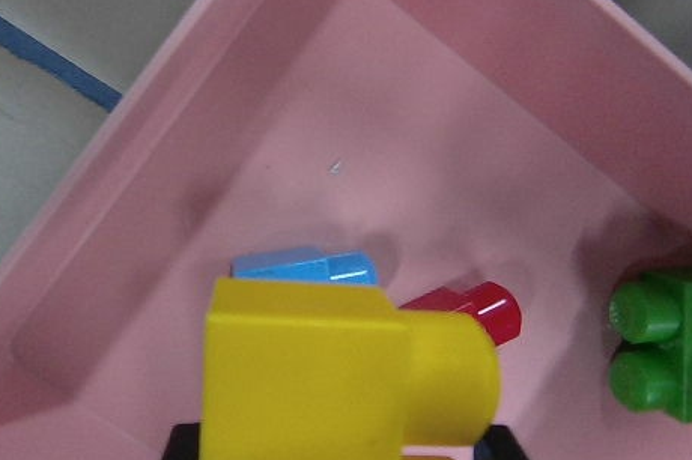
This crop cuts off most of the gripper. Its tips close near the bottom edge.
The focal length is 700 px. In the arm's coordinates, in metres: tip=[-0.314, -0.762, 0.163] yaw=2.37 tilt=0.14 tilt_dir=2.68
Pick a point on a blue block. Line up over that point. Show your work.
Blue block: at (298, 263)
Spot straight below the gripper: (348, 452)
Error right in the picture ≈ 0.005 m, after correcting for the viewing angle (in raw pixels, the point is left of the landing spot)
Error up in the picture ≈ 0.025 m
Picture right, in the arm's axes = (cos(yaw), sin(yaw)) = (cos(2.37), sin(2.37)) = (-0.717, 0.697)
Picture up, in the arm's axes = (-sin(yaw), cos(yaw)) = (-0.697, -0.717)
Move = error right * picture right + error up * picture up = 0.005 * (-0.717, 0.697) + 0.025 * (-0.697, -0.717) = (-0.021, -0.014) m
Goal = tip + move = (-0.314, -0.762) + (-0.021, -0.014) = (-0.335, -0.776) m
Distance to move = sqrt((-0.021)^2 + (-0.014)^2) = 0.025 m
Lined up before the move (within 0.02 m)? 0.025 >= 0.02, so no
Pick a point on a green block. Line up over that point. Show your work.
Green block: at (686, 364)
Spot straight below the gripper: (348, 452)
Error right in the picture ≈ 0.174 m
Error up in the picture ≈ -0.026 m, after correcting for the viewing angle (in raw pixels, the point is above the landing spot)
Picture right, in the arm's axes = (cos(yaw), sin(yaw)) = (cos(2.37), sin(2.37)) = (-0.717, 0.697)
Picture up, in the arm's axes = (-sin(yaw), cos(yaw)) = (-0.697, -0.717)
Move = error right * picture right + error up * picture up = 0.174 * (-0.717, 0.697) + (-0.026) * (-0.697, -0.717) = (-0.107, 0.140) m
Goal = tip + move = (-0.314, -0.762) + (-0.107, 0.140) = (-0.421, -0.622) m
Distance to move = sqrt((-0.107)^2 + 0.140^2) = 0.176 m
Lined up before the move (within 0.02 m)? 0.176 >= 0.02, so no
